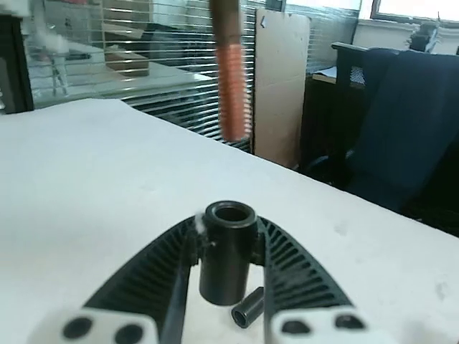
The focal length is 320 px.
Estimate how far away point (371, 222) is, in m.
0.415
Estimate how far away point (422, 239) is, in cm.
39.6
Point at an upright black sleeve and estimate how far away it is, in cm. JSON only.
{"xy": [228, 251], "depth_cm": 11.6}
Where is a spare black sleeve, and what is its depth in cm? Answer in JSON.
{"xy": [247, 314], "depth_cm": 25.0}
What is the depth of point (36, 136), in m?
0.543
